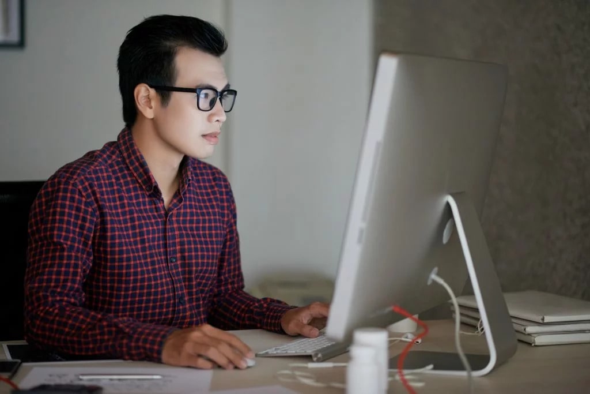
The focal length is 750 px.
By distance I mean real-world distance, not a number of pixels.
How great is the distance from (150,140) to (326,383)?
0.83 metres

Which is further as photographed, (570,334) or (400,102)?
(570,334)

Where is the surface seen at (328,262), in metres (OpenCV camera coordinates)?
(0.14, 0.28, 3.20)

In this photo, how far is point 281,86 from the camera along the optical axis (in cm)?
311

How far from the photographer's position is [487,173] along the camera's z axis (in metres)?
1.48

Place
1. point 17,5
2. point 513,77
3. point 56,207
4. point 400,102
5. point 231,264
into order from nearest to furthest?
point 400,102
point 56,207
point 231,264
point 513,77
point 17,5

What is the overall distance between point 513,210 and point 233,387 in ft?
4.58

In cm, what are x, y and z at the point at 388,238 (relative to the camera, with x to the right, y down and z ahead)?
(14, 6, 109)

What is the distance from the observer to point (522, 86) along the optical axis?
2.27 meters

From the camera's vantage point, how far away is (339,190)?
318 cm

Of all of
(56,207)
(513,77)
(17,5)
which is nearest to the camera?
(56,207)

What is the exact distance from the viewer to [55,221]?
1528 millimetres

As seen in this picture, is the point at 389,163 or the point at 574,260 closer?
the point at 389,163

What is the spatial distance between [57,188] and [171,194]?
0.30 metres

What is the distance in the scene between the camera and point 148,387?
45.9 inches

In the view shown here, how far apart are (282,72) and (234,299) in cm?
147

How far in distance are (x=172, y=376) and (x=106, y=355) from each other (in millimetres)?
212

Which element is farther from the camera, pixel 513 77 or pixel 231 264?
pixel 513 77

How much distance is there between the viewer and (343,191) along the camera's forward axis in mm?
3189

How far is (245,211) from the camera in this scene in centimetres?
314

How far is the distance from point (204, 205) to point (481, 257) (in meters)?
0.78

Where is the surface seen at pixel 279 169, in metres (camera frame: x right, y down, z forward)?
(-0.07, -0.12, 3.13)

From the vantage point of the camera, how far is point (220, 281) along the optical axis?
1901 mm
